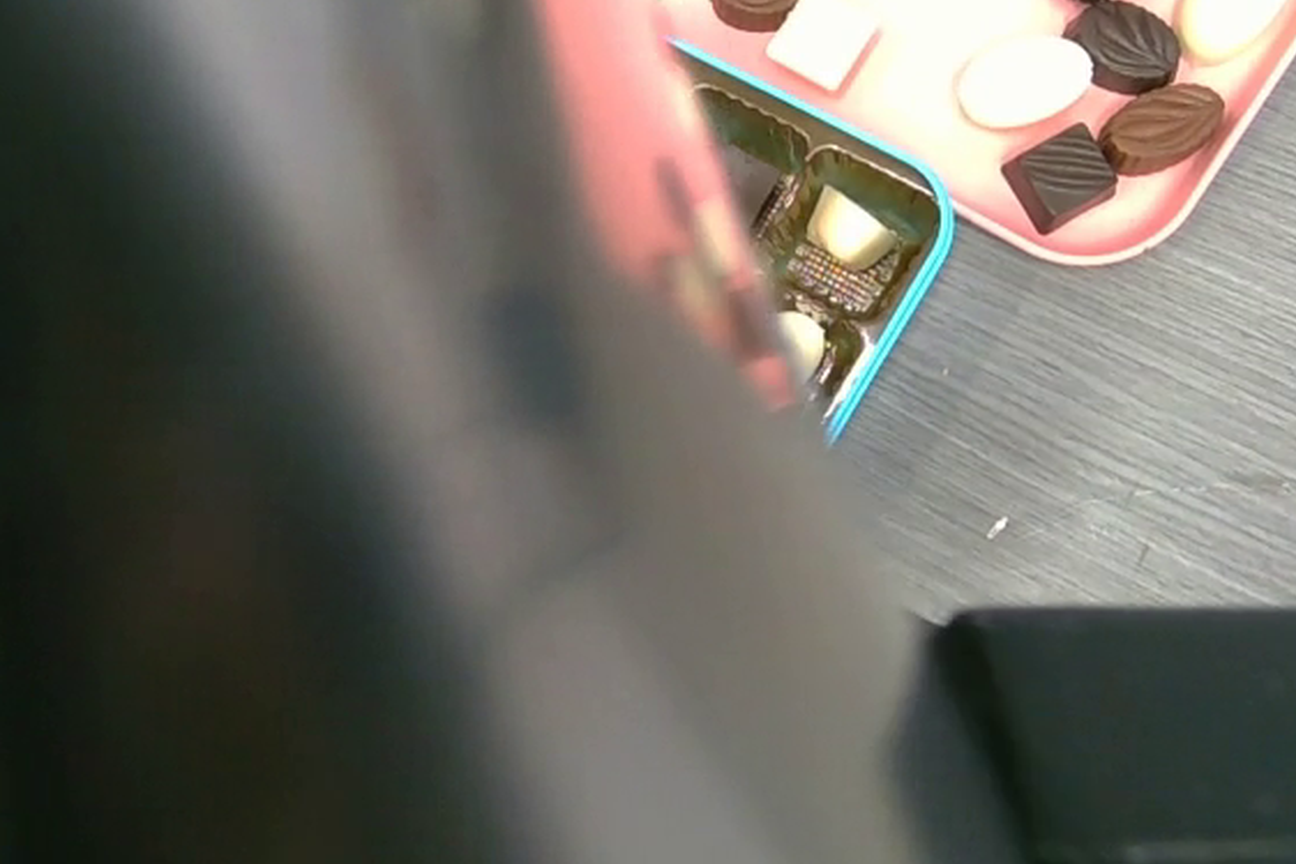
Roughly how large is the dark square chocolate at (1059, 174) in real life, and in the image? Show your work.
Real size ≈ 2.5 cm
Opposite edges: (1041, 144), (1082, 213)
Size in pixels = sqrt((1082 - 1041)^2 + (213 - 144)^2) = 80 px
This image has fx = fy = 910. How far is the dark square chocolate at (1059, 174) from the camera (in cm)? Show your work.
Distance from the camera = focal length * real size / size in pixels = 910 * 2.5 / 80 = 28.4 cm
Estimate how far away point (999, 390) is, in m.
0.30
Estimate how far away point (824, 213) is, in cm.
28.4
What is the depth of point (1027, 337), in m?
0.29
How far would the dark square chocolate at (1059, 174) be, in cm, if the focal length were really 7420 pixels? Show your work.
Distance from the camera = focal length * real size / size in pixels = 7420 * 2.5 / 80 = 231.9 cm
